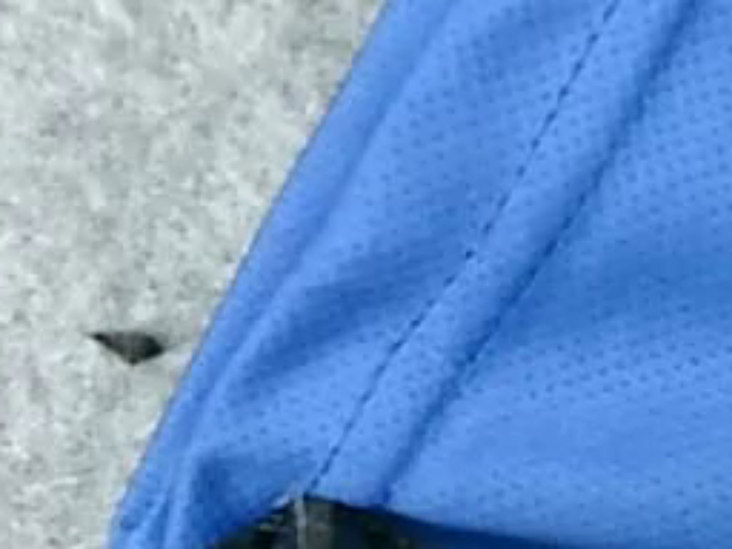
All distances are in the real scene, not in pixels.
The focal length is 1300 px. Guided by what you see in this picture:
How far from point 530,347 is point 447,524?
0.060 ft

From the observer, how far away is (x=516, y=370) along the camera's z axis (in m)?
0.119

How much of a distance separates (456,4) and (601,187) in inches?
0.82

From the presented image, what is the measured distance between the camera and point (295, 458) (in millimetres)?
119

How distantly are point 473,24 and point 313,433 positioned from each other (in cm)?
3.9

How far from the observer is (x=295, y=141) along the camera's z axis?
12.0cm

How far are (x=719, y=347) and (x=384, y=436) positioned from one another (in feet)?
0.103

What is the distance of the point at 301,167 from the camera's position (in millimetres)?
118

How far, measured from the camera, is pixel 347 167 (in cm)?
11.7

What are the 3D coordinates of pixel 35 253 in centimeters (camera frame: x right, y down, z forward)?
(-3.1, -0.2, 12.3)

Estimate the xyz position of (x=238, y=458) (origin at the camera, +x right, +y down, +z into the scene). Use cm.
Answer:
(-1.2, 1.7, 12.0)

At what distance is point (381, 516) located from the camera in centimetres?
11.9

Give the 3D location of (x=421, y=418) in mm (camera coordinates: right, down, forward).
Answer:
(5, 13, 119)

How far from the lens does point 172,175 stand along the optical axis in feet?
0.398

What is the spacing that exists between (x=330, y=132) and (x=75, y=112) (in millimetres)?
24

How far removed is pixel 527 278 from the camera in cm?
11.8

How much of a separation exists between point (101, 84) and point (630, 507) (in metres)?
0.062

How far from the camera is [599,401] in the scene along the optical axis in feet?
0.388
